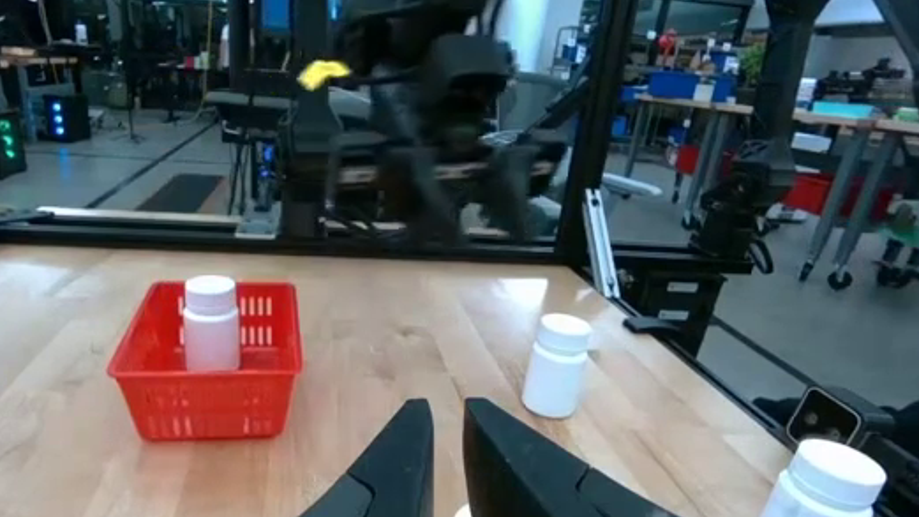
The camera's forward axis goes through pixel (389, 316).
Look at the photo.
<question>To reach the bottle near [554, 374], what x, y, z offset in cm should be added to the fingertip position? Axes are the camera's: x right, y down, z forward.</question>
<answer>(11.0, 2.3, 30.5)</answer>
